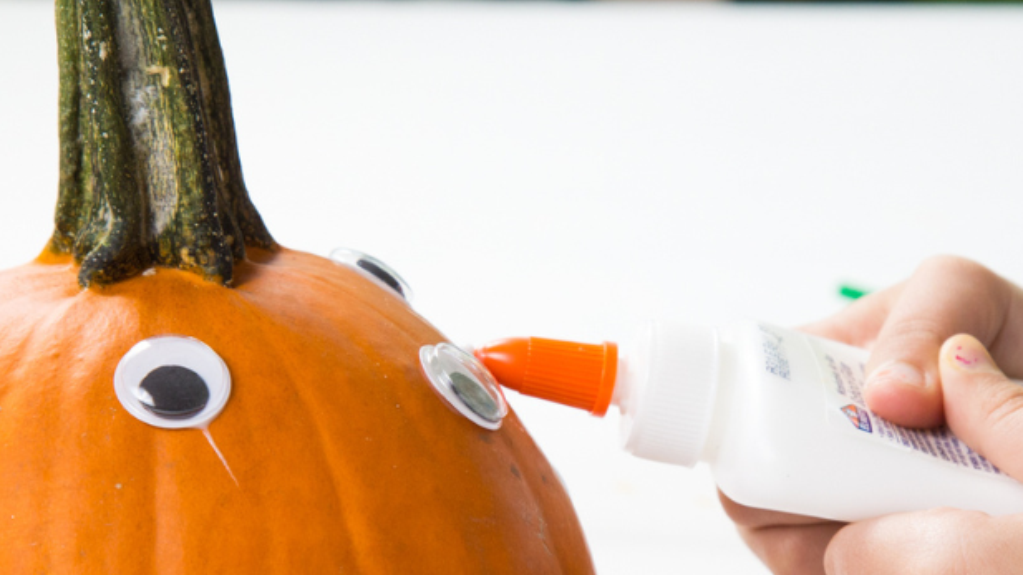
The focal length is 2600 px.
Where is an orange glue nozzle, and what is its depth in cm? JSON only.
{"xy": [556, 370], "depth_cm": 54.8}
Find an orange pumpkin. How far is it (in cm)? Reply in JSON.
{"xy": [169, 562], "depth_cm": 47.4}
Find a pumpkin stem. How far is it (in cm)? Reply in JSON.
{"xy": [136, 70], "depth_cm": 50.6}
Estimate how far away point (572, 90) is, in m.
1.15
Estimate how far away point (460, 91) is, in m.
1.15
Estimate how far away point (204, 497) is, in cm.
47.8
